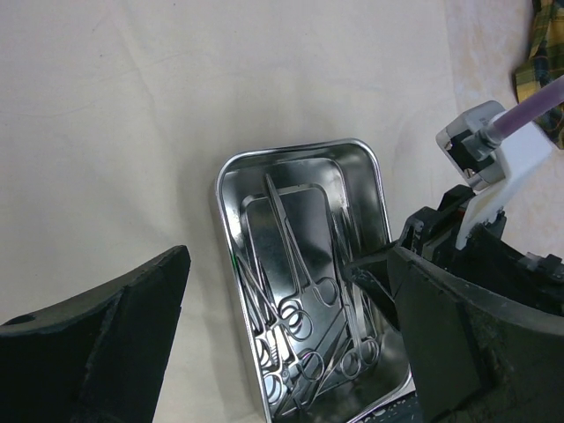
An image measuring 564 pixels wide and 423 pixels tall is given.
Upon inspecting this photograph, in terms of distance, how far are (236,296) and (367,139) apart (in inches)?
8.40

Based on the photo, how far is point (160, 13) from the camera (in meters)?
0.28

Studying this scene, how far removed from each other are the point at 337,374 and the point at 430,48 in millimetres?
401

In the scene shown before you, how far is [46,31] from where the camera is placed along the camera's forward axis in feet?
0.78

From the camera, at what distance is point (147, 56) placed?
0.885 ft

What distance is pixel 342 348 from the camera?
1.115 ft

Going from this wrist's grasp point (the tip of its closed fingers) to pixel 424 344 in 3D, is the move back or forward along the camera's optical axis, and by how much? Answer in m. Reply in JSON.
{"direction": "back", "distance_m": 0.040}

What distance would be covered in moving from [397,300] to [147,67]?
252mm

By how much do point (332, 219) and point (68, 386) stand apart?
0.29 m

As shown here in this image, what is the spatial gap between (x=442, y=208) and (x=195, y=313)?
0.20 metres

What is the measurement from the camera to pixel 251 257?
302 millimetres

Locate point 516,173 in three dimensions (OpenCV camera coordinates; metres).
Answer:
(0.119, -0.020, 0.176)

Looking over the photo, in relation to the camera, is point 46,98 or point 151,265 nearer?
point 151,265

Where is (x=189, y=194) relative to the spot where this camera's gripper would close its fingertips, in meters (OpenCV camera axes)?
(-0.079, -0.034, 0.130)

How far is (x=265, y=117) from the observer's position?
0.32 meters

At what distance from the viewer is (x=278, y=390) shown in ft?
1.00

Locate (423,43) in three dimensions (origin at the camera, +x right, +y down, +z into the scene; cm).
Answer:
(17.1, -21.0, 42.5)

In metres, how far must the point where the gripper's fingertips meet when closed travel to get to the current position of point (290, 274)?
0.17

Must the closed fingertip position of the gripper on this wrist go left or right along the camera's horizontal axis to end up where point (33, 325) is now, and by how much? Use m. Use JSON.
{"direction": "left", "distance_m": 0.052}

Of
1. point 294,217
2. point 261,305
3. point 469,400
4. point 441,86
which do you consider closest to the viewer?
point 469,400

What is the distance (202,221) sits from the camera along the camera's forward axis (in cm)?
28.3

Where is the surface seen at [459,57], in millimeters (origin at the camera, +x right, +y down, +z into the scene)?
(236, -211, 465)

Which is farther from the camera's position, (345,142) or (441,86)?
(441,86)

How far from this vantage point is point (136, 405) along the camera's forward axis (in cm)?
10.0

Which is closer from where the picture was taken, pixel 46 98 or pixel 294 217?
pixel 46 98

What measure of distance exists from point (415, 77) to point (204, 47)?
0.846 ft

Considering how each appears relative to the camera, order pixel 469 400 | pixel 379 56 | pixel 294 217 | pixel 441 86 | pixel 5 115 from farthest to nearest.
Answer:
pixel 441 86, pixel 379 56, pixel 294 217, pixel 5 115, pixel 469 400
